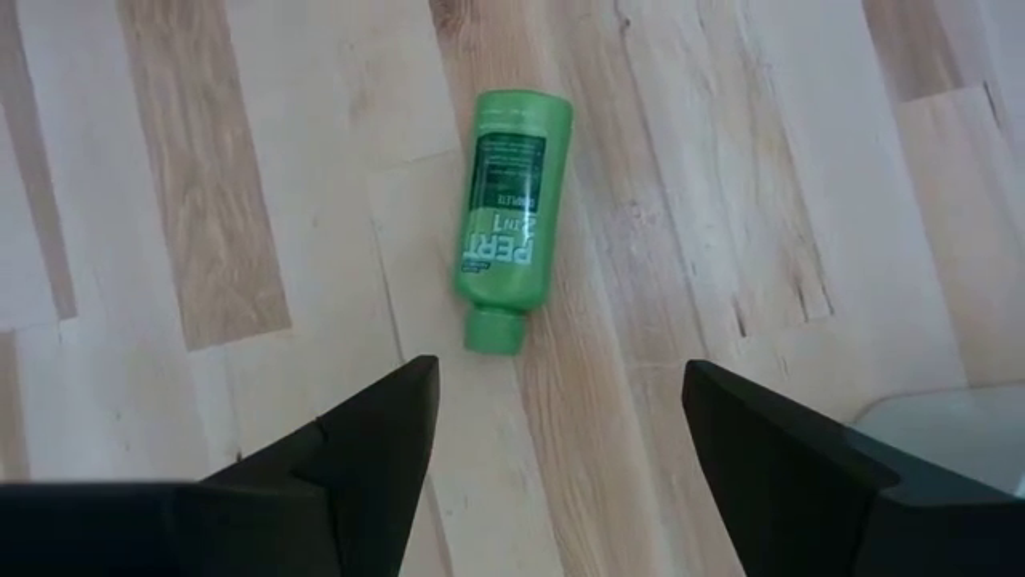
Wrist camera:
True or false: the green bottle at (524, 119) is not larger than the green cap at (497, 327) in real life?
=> false
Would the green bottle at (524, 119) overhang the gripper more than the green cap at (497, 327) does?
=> yes
